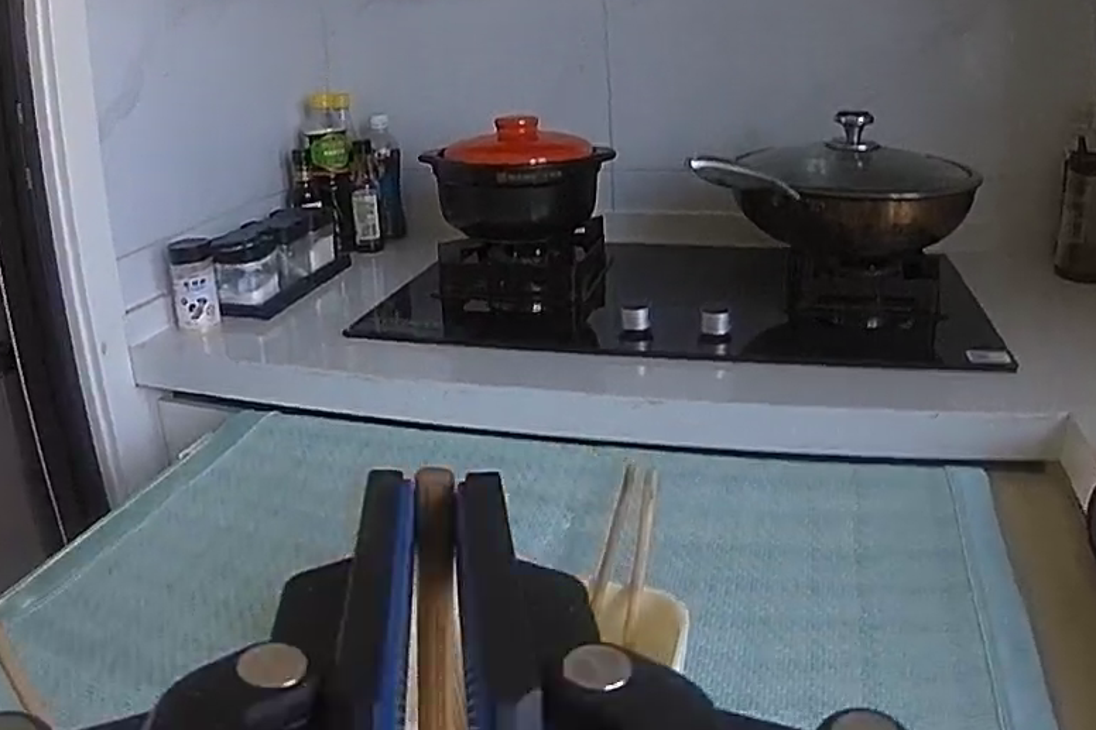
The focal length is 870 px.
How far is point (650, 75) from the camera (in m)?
1.27
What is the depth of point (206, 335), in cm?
103.6
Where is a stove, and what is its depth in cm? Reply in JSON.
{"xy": [684, 312], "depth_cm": 98.0}
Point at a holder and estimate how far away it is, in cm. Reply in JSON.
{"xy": [663, 623], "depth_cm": 39.8}
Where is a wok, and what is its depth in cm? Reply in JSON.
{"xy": [853, 192], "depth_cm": 82.8}
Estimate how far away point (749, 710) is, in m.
0.46
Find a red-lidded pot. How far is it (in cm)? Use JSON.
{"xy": [521, 171], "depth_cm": 102.6}
